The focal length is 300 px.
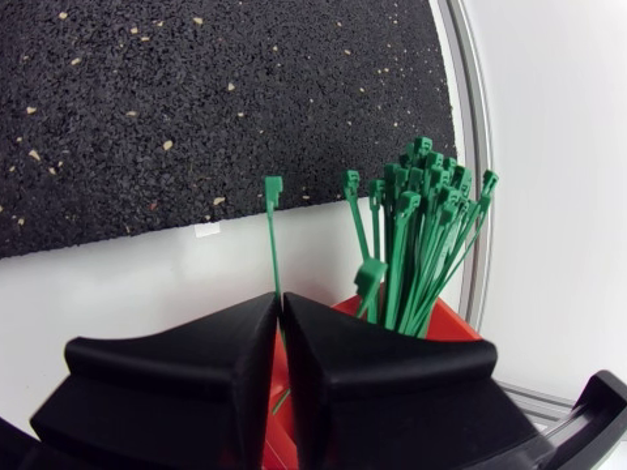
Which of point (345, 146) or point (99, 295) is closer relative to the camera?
point (99, 295)

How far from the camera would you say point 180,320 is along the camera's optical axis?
14.7cm

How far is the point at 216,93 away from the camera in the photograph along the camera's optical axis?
13.3 centimetres

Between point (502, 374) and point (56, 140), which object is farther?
point (502, 374)

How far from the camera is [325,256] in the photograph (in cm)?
21.1

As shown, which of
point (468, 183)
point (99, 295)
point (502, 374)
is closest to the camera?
point (99, 295)

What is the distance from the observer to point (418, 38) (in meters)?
0.27

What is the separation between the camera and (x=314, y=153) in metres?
0.18

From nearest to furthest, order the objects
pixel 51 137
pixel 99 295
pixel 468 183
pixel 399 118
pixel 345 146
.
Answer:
1. pixel 51 137
2. pixel 99 295
3. pixel 468 183
4. pixel 345 146
5. pixel 399 118

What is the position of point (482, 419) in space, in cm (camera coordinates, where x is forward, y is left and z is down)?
(3.3, -2.6, 2.8)

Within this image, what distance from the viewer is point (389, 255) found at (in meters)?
0.13

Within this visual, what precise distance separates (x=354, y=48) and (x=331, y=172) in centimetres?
10.5

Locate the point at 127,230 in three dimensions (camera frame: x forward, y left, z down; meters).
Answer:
(0.114, 0.082, -0.001)

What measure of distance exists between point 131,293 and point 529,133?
51.4 centimetres

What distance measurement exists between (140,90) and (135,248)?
0.249 feet

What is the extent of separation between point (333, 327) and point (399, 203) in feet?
0.23

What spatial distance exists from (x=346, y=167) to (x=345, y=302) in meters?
0.09

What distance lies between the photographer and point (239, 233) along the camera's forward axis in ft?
0.54

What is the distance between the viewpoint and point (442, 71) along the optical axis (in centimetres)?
30.4

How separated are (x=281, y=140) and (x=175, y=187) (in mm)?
67

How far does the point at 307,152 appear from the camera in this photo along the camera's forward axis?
0.18 meters

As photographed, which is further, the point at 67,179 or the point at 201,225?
the point at 201,225

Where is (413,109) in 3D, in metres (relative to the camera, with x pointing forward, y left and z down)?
(0.258, -0.099, -0.120)
